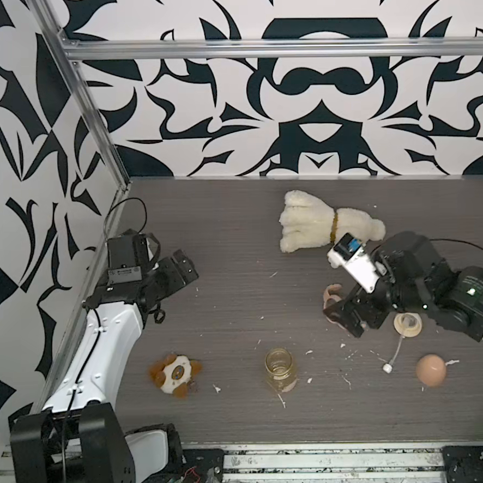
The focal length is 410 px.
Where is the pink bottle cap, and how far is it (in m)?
(430, 370), 0.841 m
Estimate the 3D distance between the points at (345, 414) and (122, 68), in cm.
93.3
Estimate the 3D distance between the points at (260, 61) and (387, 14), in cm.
31.0
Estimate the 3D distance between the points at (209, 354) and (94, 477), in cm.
49.3
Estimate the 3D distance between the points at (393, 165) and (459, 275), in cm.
74.2
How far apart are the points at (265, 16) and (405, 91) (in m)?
0.40
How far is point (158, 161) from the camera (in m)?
1.22
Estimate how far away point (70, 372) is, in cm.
47.1
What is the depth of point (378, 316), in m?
0.65
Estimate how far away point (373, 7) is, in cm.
89.1
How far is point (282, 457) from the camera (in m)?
0.78
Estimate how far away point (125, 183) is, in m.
1.25
